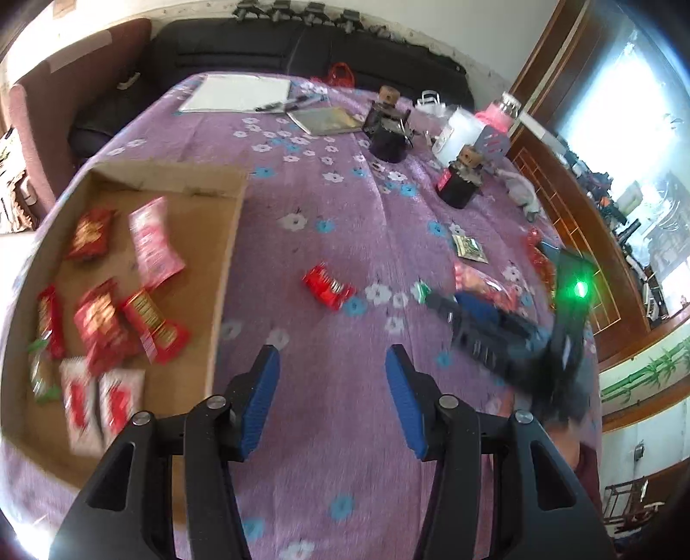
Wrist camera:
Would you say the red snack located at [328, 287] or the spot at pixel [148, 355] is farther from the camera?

red snack located at [328, 287]

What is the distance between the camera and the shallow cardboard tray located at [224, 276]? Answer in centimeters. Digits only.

18.0

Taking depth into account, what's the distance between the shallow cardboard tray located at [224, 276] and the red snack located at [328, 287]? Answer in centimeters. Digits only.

8.7

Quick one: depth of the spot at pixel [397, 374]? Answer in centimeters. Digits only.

10.0

